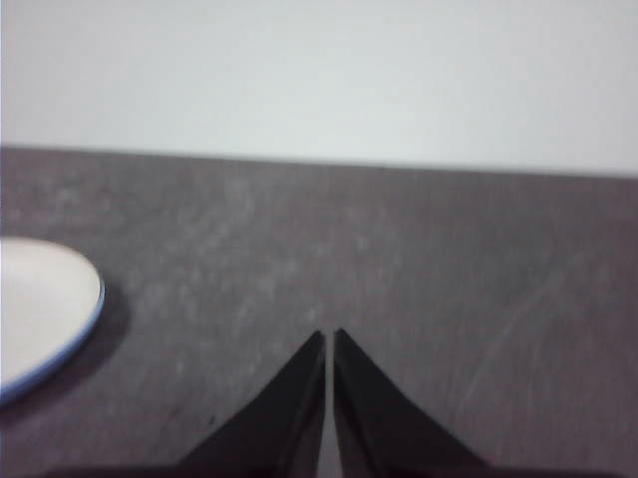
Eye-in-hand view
**The blue plate located at (88, 327) is how far from the white plate located at (35, 310)? No need to be exact.**
8 centimeters

**Estimate the extra distance from the camera to the surface at (156, 252) compared with the blue plate located at (88, 327). No need to be exact.**
15 centimeters

**I need to know: is the white plate located at (35, 310) over 16 centimeters from the camera? Return a boolean.**
true

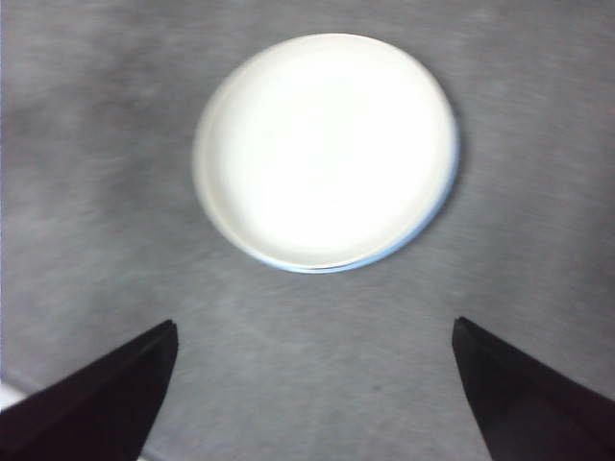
**The white plate located at (327, 148) is how far from the surface at (497, 295)? No need to be exact.**
18 centimeters

**Estimate the extra distance from the camera to the surface at (190, 61) compared with the white plate located at (327, 148). No need to be exact.**
6 centimeters

**I need to know: is the surface at (144, 314) over 30 centimeters from the camera? Return a boolean.**
true

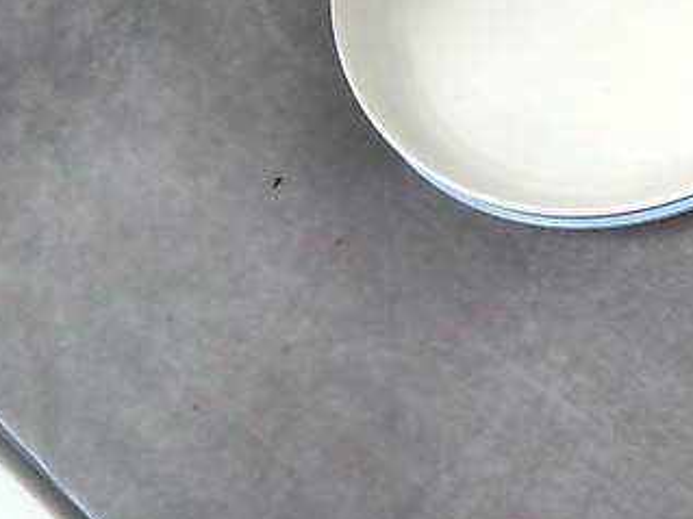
**The white plate located at (622, 1) is how far from the surface at (185, 79)? No need to be exact.**
20 centimeters

**I need to know: is the surface at (483, 448) over 81 centimeters from the camera? Return a boolean.**
false

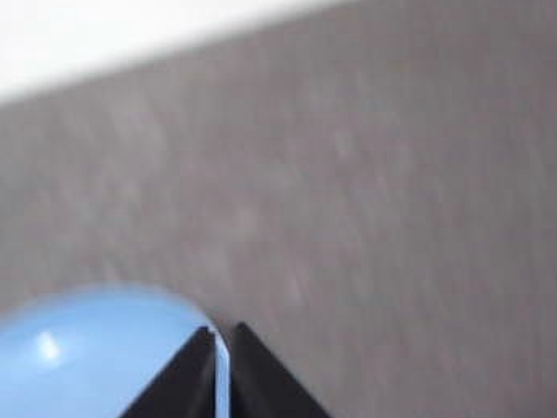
**The surface at (242, 33) is how far from the surface at (246, 250)? No need to be exact.**
36 centimeters

**I need to know: is the surface at (429, 209) over 20 centimeters from the camera? Return a boolean.**
true

